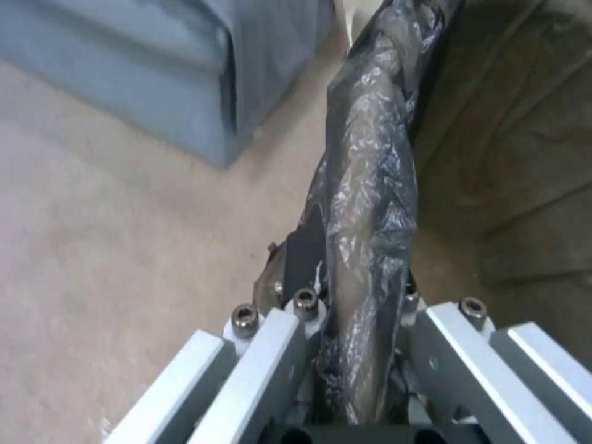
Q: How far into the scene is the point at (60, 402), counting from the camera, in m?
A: That's 0.367 meters.
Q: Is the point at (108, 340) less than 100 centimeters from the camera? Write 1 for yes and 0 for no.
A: 1
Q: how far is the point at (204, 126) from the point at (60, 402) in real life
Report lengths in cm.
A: It's about 36.4 centimeters.
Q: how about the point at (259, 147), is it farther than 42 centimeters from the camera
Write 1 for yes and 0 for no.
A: 1
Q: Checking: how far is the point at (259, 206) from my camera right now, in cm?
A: Maybe 57.0 centimeters.
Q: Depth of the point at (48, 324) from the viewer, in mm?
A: 416 millimeters from the camera.
